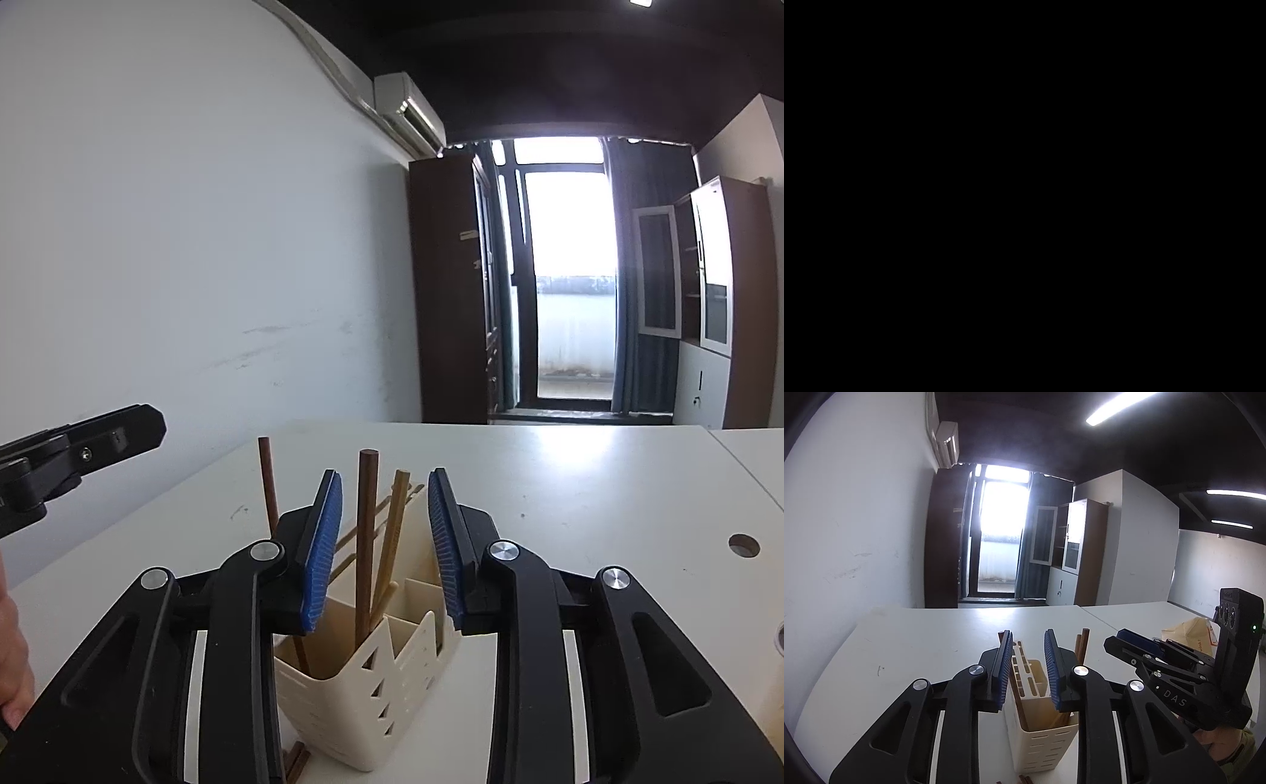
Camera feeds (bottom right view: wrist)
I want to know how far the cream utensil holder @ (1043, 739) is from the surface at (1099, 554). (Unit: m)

2.339 m

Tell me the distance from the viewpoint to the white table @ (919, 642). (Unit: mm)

504 mm

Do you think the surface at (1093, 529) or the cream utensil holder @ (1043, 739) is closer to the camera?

the cream utensil holder @ (1043, 739)

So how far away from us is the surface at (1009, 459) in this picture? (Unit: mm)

2234 mm

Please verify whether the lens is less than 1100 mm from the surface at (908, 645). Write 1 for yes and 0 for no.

1

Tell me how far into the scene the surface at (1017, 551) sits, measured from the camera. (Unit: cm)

305.1 cm

